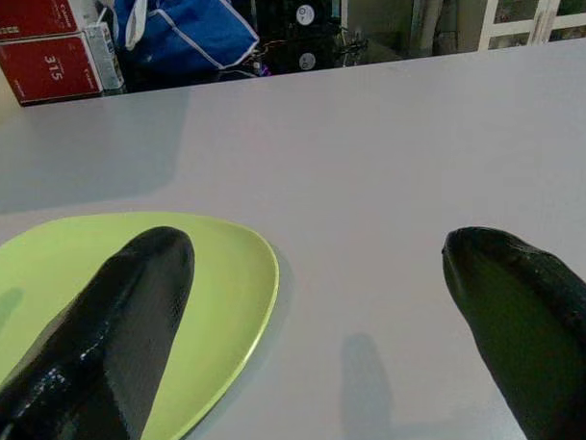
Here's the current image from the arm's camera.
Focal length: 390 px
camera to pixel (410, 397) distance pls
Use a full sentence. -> Pixel (410, 397) appears at a camera distance of 18.3 cm.
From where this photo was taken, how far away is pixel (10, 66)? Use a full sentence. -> Along the camera's viewing axis, pixel (10, 66) is 66.9 cm out.
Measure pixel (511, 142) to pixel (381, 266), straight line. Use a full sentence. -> The real-world distance between pixel (511, 142) and pixel (381, 266) is approximately 23.9 cm.
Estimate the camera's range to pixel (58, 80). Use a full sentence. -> From where the picture was taken, pixel (58, 80) is about 69.3 cm away.
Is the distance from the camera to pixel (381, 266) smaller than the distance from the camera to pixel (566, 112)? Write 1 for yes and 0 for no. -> 1
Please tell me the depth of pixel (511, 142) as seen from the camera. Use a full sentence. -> The camera's distance to pixel (511, 142) comes out to 39.6 cm.
